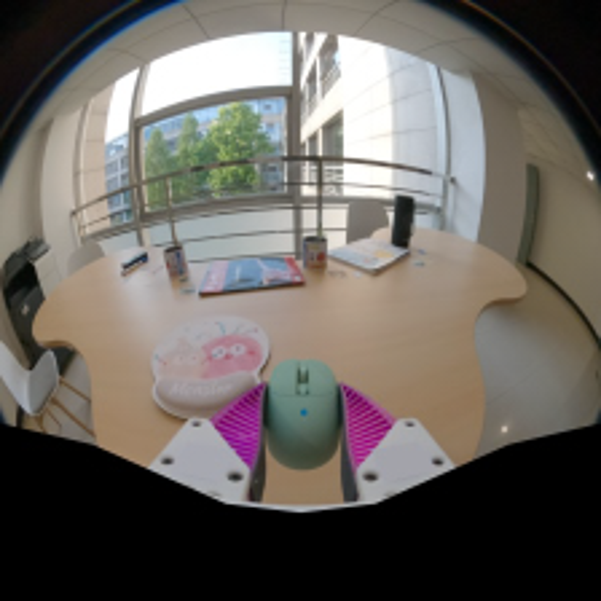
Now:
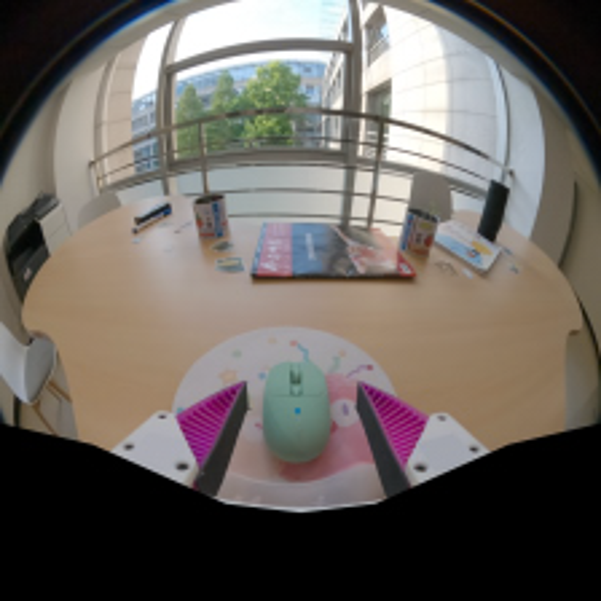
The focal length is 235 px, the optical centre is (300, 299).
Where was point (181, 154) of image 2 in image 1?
[151, 207]
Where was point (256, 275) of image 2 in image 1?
[201, 293]
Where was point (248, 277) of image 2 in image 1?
[197, 295]
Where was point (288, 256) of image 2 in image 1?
[222, 280]
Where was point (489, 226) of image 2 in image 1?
[399, 235]
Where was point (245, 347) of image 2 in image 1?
[191, 326]
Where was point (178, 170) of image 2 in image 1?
[151, 221]
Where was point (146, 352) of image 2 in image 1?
[138, 336]
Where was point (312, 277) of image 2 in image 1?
[235, 291]
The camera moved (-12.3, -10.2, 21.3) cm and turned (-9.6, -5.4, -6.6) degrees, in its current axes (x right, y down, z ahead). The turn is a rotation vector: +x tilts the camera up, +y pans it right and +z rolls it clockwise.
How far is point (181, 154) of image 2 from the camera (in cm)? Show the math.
In image 1: (151, 207)
Lens distortion: too large to triangulate
Depth by eye ≈ 150.1 cm
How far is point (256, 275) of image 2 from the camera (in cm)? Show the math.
In image 1: (201, 293)
Lens distortion: too large to triangulate
Depth by eye ≈ 37.0 cm
